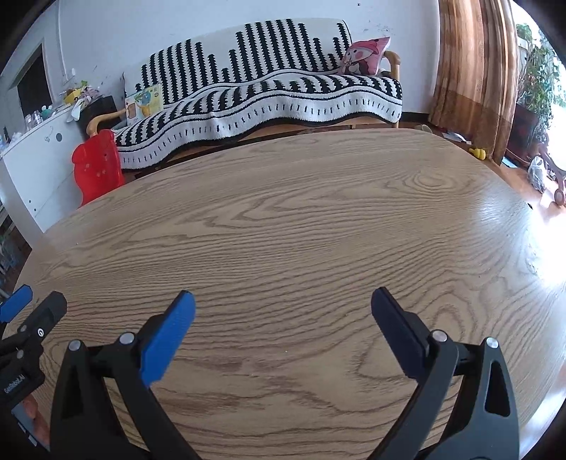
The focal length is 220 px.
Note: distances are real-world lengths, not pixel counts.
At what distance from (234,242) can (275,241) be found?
0.138 ft

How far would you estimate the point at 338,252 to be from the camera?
188 mm

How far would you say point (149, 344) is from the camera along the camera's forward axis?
0.06 m

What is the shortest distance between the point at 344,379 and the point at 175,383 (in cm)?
12.1

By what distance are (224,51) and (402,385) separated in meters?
1.59

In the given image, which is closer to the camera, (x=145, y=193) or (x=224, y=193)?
(x=224, y=193)

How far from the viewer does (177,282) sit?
185 mm

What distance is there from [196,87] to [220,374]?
1457mm

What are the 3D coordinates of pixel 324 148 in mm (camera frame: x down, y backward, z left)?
(-136, -334, -66)

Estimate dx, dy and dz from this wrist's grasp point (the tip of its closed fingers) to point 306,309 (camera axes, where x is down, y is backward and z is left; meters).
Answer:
(0.021, -0.025, -0.015)

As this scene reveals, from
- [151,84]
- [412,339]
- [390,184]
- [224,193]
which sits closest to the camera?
[412,339]

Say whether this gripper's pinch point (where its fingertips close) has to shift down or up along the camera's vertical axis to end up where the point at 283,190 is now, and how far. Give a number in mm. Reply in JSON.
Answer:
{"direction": "up", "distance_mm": 87}

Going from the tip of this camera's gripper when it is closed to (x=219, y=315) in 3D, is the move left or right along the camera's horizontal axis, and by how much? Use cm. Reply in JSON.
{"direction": "left", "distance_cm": 5.3}

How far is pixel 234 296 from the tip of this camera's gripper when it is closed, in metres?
0.06

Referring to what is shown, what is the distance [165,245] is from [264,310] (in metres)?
0.14

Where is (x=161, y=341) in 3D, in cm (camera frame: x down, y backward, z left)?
(4.5, -7.0, 5.1)

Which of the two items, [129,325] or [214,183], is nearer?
[129,325]

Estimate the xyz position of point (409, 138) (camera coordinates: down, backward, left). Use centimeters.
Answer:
(-18.3, -34.8, -24.6)

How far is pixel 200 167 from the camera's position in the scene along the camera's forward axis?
34.8cm

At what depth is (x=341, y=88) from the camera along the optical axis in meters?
0.77

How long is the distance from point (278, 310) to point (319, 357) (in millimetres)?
48

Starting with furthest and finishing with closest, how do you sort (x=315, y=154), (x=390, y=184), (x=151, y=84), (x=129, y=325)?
(x=151, y=84)
(x=315, y=154)
(x=390, y=184)
(x=129, y=325)

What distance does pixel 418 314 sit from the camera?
0.13m

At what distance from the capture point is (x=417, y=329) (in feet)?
0.23

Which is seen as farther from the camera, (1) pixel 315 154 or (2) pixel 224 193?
(1) pixel 315 154

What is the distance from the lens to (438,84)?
1262 millimetres

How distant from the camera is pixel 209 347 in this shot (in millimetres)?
139
